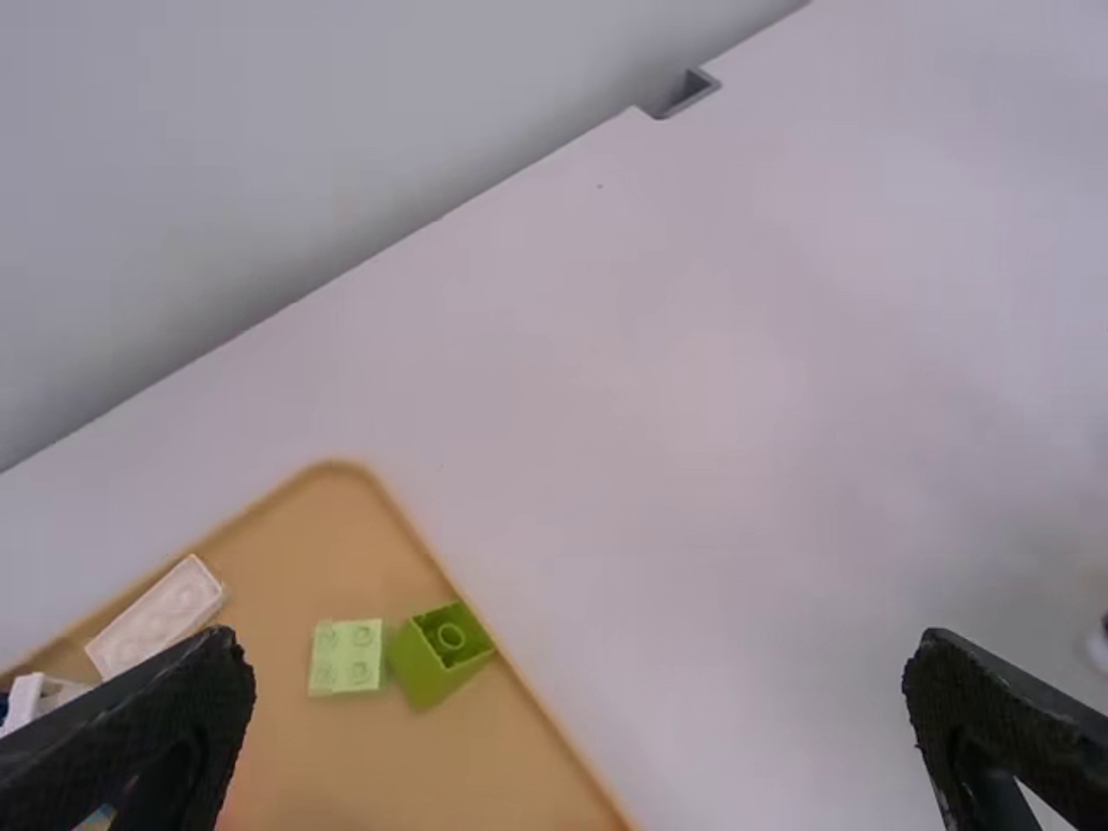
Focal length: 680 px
**Does the pale green block at pixel x=348, y=658 fit in 0.6 in of space side to side? (Y/N)**
N.

**Length of the straight line joining the darker green block at pixel x=442, y=651 and the white block at pixel x=158, y=613? Give it in inches. Round it. Answer in a sentence.**
The direct distance between the darker green block at pixel x=442, y=651 and the white block at pixel x=158, y=613 works out to 6 in.

